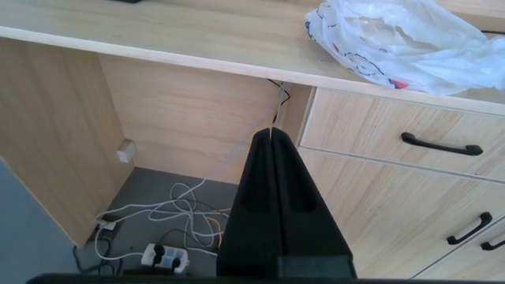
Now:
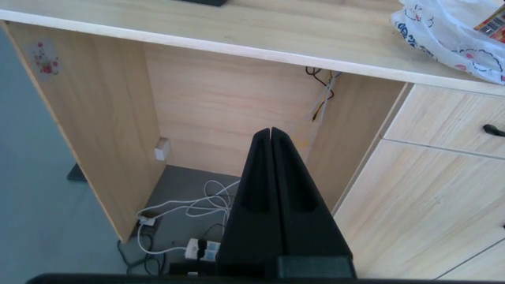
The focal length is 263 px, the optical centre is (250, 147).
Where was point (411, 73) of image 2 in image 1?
[310, 76]
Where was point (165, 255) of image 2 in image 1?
[121, 261]
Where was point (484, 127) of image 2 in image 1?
[402, 135]
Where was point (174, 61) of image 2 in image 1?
[127, 62]
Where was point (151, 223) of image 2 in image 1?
[111, 227]
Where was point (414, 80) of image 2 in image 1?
[317, 83]
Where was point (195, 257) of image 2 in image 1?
[150, 263]
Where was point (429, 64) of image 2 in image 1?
[334, 65]
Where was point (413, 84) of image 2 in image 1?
[316, 88]
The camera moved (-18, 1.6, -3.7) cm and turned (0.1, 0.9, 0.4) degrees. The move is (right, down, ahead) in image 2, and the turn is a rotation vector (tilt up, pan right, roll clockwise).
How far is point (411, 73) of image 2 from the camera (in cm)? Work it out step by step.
Match in image 1: (310, 76)
Lens distortion: small
Without the rotation = (310, 76) rotated by (-0.1, -0.9, -0.4) degrees = (305, 76)
Disparity in x = 305 - 411 = -106 px
Pixels from centre = 305 - 250 = 55 px
Depth = (focal length * move right - pixels from centre * move ahead) / disparity = (263 * (-18) - 55 * (-3.7)) / (-106) = (-4734 - (-203.5)) / (-106) = -4530.5 / (-106) = 42.7 cm
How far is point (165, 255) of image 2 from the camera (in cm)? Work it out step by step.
Match in image 1: (121, 261)
Lens distortion: small
Without the rotation = (121, 261) rotated by (-0.1, -0.9, -0.4) degrees = (117, 263)
Disparity in x = 117 - 165 = -48 px
Pixels from centre = 117 - 250 = -133 px
Depth = (focal length * move right - pixels from centre * move ahead) / disparity = (263 * (-18) - (-133) * (-3.7)) / (-48) = (-4734 - 492.1) / (-48) = -5226.1 / (-48) = 108.9 cm
